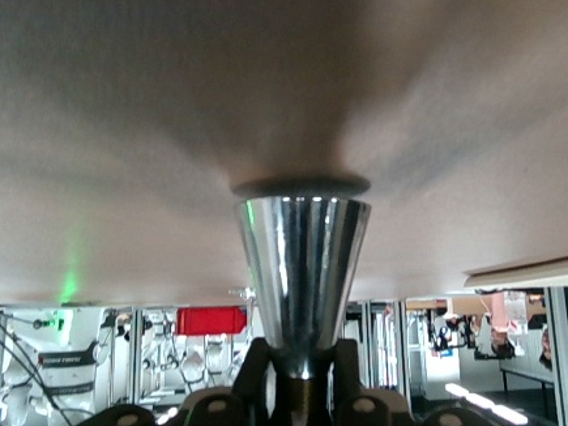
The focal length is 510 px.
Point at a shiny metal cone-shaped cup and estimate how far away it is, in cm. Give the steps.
Position in the image: (302, 241)
Edges: (287, 375), (304, 197)
Span in the image = sqrt((304 - 287)^2 + (375 - 197)^2) = 179 px
Real span: about 4.9 cm
Distance from the camera = focal length * real span / span in the image = 510 * 4.9 / 179 = 14.0 cm
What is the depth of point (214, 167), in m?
0.126
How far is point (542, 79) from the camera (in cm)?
8.1
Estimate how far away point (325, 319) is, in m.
0.136
